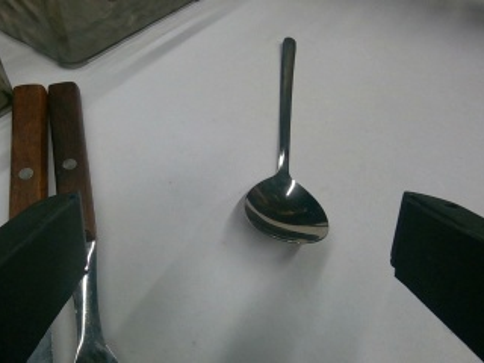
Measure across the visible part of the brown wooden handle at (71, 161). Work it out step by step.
Real span ≈ 1.4 cm
Edge pixels: (55, 163), (86, 160)
Apparent span = √((86 − 55)² + (163 − 160)²) = 31 px
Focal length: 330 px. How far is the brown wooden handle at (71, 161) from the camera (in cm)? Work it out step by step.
Distance = focal length × real span / apparent span = 330 × 1.4 / 31 = 14.9 cm
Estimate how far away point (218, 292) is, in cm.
13.1
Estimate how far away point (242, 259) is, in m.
0.141
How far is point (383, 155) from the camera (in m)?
0.191
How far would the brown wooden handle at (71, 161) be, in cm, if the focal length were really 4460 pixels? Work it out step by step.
Distance = focal length × real span / apparent span = 4460 × 1.4 / 31 = 201.4 cm
